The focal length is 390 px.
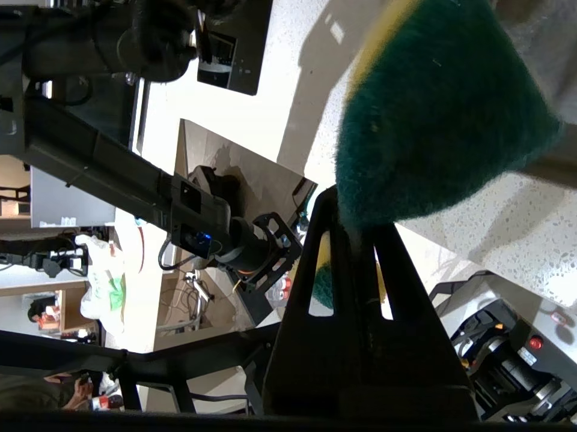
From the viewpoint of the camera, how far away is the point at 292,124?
26.21 inches

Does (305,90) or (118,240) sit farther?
(118,240)

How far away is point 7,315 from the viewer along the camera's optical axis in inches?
170.48

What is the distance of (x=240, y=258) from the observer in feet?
2.16

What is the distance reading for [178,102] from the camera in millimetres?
1102

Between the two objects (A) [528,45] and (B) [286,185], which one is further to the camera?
(B) [286,185]

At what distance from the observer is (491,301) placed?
38.47 inches

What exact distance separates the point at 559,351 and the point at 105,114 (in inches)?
56.82

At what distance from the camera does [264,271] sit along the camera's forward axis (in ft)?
2.28

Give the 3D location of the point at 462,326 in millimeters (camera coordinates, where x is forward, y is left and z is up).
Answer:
(1046, -487, -309)

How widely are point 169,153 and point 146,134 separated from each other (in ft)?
0.60

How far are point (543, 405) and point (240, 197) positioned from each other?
1951 mm

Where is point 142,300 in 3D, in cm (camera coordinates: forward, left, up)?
(144.4, 53.2, -31.2)

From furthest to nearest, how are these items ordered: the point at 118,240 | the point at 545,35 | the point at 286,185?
the point at 286,185 → the point at 118,240 → the point at 545,35

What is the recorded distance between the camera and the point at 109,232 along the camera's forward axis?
1.81m

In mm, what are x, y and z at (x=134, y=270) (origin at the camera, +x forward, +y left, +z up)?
(1502, 582, -208)

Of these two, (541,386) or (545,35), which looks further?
(541,386)

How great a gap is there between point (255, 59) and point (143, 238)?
2.950 ft

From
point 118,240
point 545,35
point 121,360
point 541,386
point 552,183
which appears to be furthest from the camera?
point 118,240

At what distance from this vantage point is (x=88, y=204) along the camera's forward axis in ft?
5.57

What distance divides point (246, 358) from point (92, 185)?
0.28m

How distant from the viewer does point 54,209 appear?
5.338ft

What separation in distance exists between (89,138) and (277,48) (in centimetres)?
39.2
